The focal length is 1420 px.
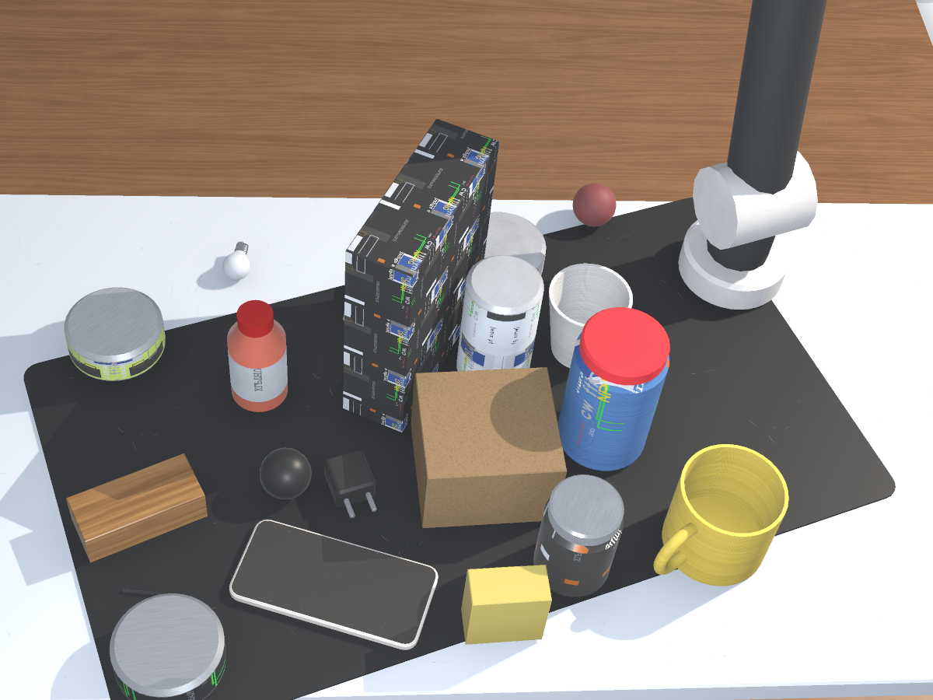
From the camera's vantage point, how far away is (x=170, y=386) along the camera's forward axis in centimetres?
124.9

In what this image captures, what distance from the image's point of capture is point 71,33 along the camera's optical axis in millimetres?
2645

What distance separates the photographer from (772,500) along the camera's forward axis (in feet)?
3.82

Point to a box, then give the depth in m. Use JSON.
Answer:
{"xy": [505, 603], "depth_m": 1.070}

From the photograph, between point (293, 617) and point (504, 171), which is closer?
point (293, 617)

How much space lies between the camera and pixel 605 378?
1131 millimetres

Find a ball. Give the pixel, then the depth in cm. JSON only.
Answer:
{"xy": [285, 473], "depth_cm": 115.7}

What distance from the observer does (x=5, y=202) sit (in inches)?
53.99

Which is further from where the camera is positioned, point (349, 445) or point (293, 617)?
point (349, 445)

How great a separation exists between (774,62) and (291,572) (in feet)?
1.89

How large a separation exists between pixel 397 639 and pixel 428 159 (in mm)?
385

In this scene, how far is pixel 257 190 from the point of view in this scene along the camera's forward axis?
7.984 feet

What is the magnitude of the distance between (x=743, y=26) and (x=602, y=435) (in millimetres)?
1829

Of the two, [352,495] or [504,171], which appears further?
[504,171]

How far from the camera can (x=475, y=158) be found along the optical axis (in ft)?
3.80

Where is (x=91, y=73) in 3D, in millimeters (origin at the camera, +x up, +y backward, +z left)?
(503, -2581, 683)

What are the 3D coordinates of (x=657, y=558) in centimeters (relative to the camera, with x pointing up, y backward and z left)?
(-16.4, -112.0, -15.1)

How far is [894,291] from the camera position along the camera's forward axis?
4.559ft

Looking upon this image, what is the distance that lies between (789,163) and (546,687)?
0.50m
